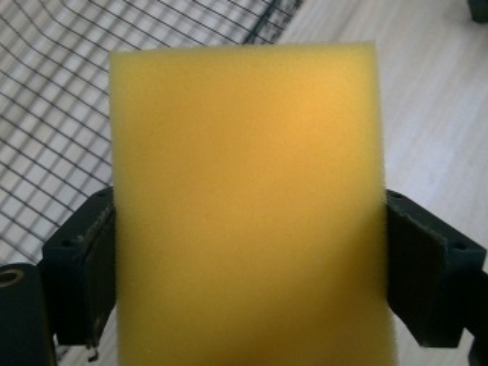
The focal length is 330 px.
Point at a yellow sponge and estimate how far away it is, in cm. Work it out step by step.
Location: (246, 206)
Endpoints: (116, 211), (383, 204)
Span in the image = √((383 - 116)² + (211 - 204)²) = 267 px
Physical span ≈ 6.6 cm
Distance = focal length · physical span / span in the image = 330 · 6.6 / 267 = 8.2 cm
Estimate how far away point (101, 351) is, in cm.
20.3
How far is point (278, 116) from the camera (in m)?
0.077
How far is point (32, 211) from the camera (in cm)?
21.7
